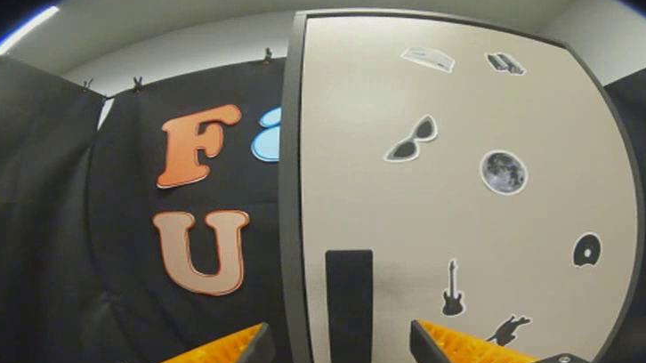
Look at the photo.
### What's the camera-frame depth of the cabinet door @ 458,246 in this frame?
227 mm

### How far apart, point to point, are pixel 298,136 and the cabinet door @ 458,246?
186 mm

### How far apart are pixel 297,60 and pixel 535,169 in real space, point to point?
278 mm

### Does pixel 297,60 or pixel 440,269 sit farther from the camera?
pixel 297,60

